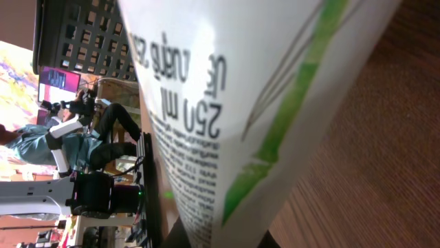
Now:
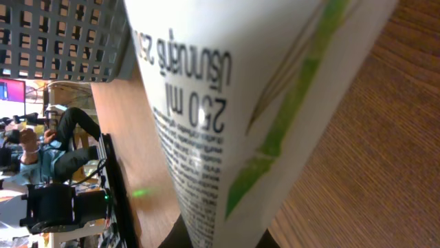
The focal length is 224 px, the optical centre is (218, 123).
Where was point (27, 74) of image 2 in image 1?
[81, 67]
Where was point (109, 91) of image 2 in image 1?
hidden
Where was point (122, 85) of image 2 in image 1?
hidden
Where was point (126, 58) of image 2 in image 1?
hidden
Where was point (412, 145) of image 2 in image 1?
out of view
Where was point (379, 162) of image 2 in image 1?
out of view
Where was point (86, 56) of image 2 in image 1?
hidden
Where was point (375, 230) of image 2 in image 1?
out of view
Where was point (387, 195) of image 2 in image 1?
out of view
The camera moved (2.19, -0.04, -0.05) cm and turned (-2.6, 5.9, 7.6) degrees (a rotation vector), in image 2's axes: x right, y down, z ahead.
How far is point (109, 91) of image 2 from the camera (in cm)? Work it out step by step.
Same point in image 1: hidden, so can't triangulate
Depth by eye ≈ 66.2 cm
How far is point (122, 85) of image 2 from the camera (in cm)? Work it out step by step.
Same point in image 1: hidden, so can't triangulate
Depth by eye ≈ 57.8 cm
